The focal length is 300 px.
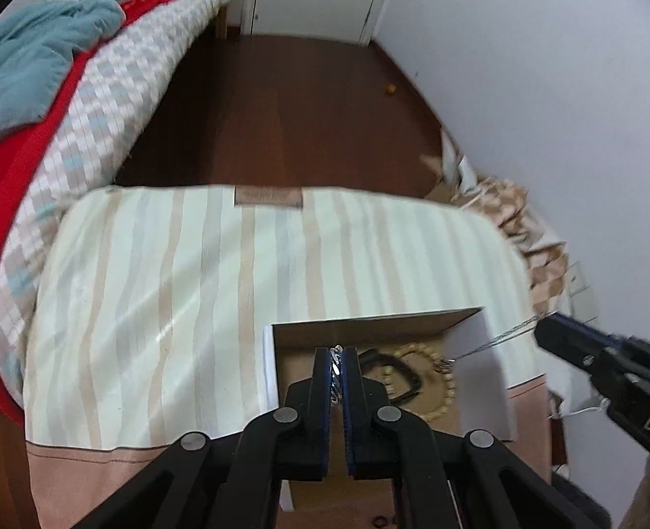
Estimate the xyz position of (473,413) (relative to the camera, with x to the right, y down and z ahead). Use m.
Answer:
(0.134, 0.134, 0.219)

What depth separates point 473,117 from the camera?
1011mm

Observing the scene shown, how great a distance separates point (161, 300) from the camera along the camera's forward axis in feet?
0.76

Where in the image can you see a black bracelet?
(399, 376)

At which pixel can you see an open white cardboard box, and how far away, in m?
(481, 385), 0.215 m

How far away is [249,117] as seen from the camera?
3.521ft

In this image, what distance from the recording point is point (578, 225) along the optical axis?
2.036 ft

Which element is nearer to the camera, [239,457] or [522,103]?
[239,457]

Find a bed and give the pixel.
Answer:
(40, 109)

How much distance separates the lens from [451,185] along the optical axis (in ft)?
2.57

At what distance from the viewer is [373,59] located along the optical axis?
1.66m

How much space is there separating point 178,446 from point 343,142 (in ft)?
3.85

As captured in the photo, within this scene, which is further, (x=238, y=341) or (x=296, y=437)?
(x=238, y=341)

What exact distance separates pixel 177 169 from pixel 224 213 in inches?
29.67

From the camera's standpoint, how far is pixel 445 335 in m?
0.27

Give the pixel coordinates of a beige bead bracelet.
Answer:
(444, 370)

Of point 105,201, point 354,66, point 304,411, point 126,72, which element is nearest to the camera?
point 304,411

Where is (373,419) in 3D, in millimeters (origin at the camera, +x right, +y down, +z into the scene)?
(13, 43, 74)

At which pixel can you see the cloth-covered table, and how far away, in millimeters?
(147, 298), 230 millimeters

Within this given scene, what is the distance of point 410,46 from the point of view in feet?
4.40

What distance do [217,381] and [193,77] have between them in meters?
1.53

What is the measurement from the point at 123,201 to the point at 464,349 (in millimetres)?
385
